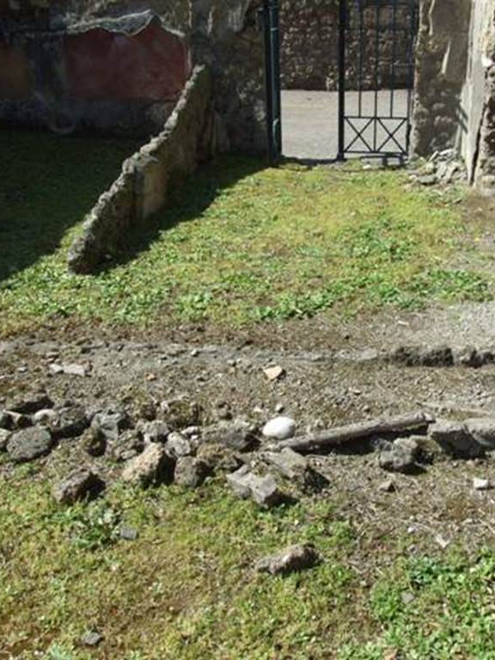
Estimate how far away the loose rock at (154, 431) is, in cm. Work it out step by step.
Endpoints: (140, 431), (169, 431)
True span ≈ 14.5 cm
Apparent span = 169 − 140 = 29 px
Focal length ≈ 820 px
Distance from the camera = focal length × true span ÷ apparent span = 820 × 14.5 ÷ 29 = 410.0 cm
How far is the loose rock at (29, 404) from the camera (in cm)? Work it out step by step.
Endpoints: (8, 410), (49, 396)
True span ≈ 22.4 cm
Apparent span = √((49 − 8)² + (410 − 396)²) = 43 px
Distance from the camera = focal length × true span ÷ apparent span = 820 × 22.4 ÷ 43 = 427.2 cm
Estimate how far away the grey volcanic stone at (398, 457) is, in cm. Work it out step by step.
Endpoints: (378, 455), (418, 455)
True span ≈ 19.0 cm
Apparent span = 418 − 378 = 40 px
Distance from the camera = focal length × true span ÷ apparent span = 820 × 19.0 ÷ 40 = 389.5 cm
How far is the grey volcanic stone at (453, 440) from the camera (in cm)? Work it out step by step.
Endpoints: (438, 422), (478, 457)
True span ≈ 25.9 cm
Apparent span = √((478 − 438)² + (457 − 422)²) = 53 px
Distance from the camera = focal length × true span ÷ apparent span = 820 × 25.9 ÷ 53 = 400.7 cm
